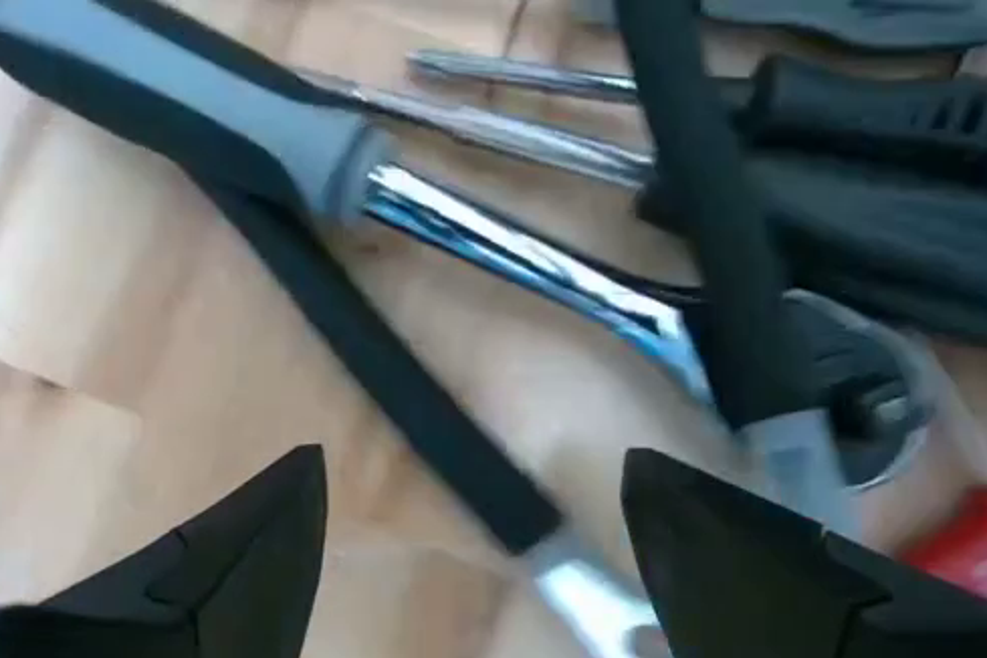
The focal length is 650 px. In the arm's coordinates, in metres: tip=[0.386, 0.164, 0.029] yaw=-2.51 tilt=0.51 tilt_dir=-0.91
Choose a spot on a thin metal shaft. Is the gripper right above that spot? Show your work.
Thin metal shaft: pixel (453, 223)
Where the gripper would land: (472, 475)
Offset right in the image ≈ -0.004 m
Offset up in the image ≈ 0.049 m
Image right, in the arm's axes = (cos(yaw), sin(yaw)) = (cos(-2.51), sin(-2.51)) = (-0.807, -0.590)
Image up, in the arm's axes = (-sin(yaw), cos(yaw)) = (0.590, -0.807)
Move = offset right × image right + offset up × image up = -0.004 × (-0.807, -0.590) + 0.049 × (0.590, -0.807) = (0.032, -0.037) m
New position = tip + move = (0.386, 0.164) + (0.032, -0.037) = (0.418, 0.127) m
Distance to move = √(0.032² + (-0.037)²) = 0.049 m
Lined up (within 0.02 m)? 0.049 ≥ 0.02, so no
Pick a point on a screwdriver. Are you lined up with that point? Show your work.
Screwdriver: pixel (963, 128)
Where the gripper would land: (472, 475)
Offset right in the image ≈ 0.093 m
Offset up in the image ≈ 0.067 m
Image right, in the arm's axes = (cos(yaw), sin(yaw)) = (cos(-2.51), sin(-2.51)) = (-0.807, -0.590)
Image up, in the arm's axes = (-sin(yaw), cos(yaw)) = (0.590, -0.807)
Move = offset right × image right + offset up × image up = 0.093 × (-0.807, -0.590) + 0.067 × (0.590, -0.807) = (-0.036, -0.109) m
New position = tip + move = (0.386, 0.164) + (-0.036, -0.109) = (0.350, 0.055) m
Distance to move = √((-0.036)² + (-0.109)²) = 0.115 m
Lined up (within 0.02 m)? 0.115 ≥ 0.02, so no
